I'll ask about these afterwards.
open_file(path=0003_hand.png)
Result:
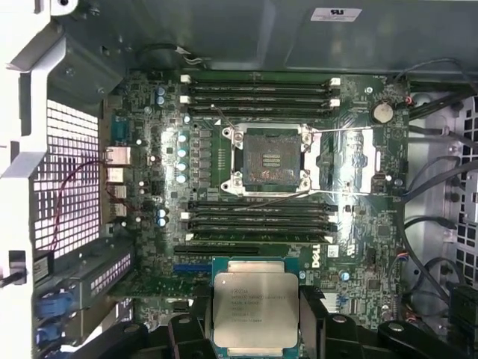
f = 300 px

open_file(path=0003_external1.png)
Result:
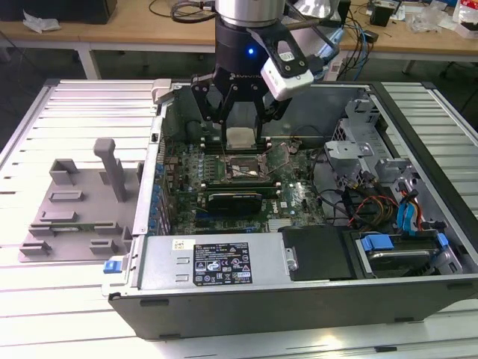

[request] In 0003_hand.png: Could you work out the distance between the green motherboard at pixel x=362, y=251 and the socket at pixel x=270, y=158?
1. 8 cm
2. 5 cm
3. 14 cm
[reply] 3
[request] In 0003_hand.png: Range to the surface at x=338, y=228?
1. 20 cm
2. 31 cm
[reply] 2
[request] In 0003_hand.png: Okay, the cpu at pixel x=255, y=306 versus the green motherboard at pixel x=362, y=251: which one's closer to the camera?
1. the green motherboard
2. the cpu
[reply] 2
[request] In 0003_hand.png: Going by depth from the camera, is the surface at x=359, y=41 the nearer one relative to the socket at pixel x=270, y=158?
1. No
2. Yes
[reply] 2
